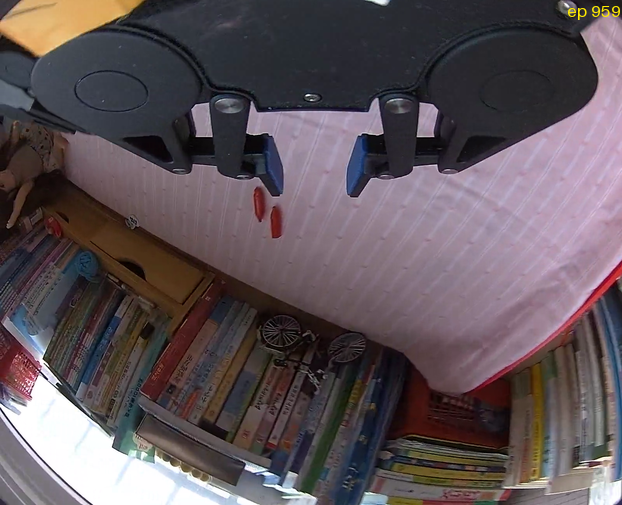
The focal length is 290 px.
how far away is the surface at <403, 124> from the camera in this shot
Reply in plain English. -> Roughly 66 mm from the viewpoint.
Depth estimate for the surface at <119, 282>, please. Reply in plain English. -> Depth: 436 mm.
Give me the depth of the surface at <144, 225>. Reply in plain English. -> I'd estimate 458 mm.
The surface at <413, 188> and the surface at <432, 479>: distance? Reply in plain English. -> 406 mm
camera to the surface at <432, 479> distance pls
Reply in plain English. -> Roughly 310 mm.
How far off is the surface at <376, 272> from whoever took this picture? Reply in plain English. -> 363 mm.
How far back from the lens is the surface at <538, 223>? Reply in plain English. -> Roughly 245 mm from the viewpoint.
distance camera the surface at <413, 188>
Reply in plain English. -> The surface at <413, 188> sits about 279 mm away.
